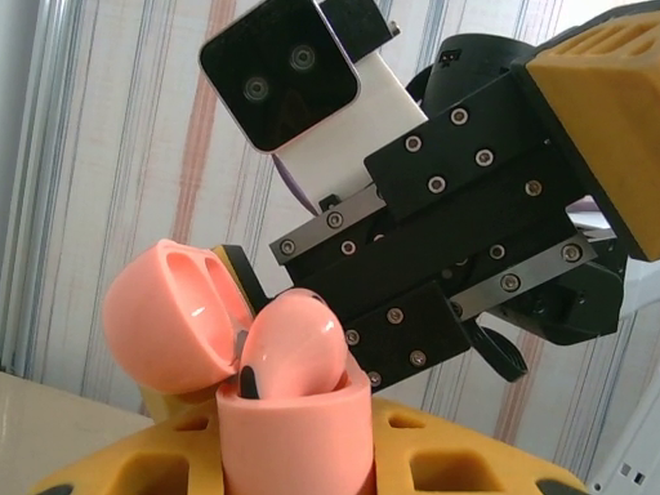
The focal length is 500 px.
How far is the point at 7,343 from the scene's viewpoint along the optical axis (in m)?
0.78

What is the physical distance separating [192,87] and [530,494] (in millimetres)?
754

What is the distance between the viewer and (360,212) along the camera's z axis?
0.17m

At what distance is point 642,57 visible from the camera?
0.273 ft

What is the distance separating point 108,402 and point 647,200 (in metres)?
0.84

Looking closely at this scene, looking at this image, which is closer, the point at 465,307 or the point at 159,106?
the point at 465,307

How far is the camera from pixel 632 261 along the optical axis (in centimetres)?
29.7

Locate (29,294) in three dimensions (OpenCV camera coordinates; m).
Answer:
(-0.485, 0.076, 0.775)

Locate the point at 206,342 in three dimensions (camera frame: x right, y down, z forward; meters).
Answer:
(-0.016, 0.013, 0.066)

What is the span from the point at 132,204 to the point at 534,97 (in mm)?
707

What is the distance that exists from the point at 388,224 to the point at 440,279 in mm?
25

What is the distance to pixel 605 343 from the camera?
27.85 inches

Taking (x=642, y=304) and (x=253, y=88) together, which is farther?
(x=642, y=304)

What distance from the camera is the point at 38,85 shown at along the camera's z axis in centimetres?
72.3

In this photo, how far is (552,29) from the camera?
0.68m

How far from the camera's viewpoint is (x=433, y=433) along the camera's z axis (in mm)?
75

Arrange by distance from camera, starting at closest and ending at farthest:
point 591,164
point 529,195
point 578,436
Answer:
point 591,164
point 529,195
point 578,436

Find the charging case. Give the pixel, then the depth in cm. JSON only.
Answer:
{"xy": [298, 462], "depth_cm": 5.9}
